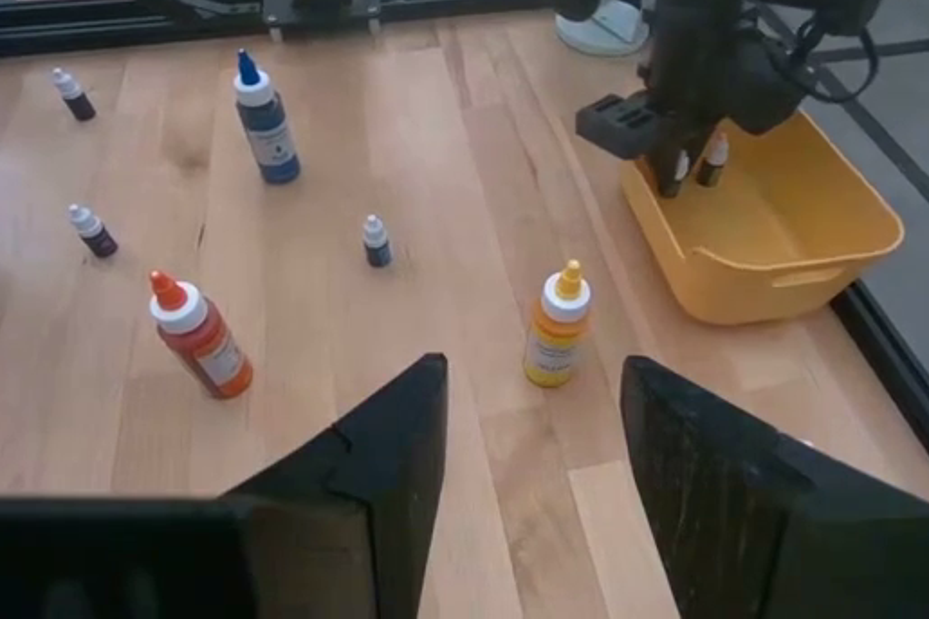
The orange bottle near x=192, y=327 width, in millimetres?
33 millimetres.
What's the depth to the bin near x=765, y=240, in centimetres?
48.3 centimetres.
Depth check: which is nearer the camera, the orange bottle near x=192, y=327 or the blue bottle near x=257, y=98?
The orange bottle.
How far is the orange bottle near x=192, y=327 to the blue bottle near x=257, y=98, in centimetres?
20.3 centimetres.
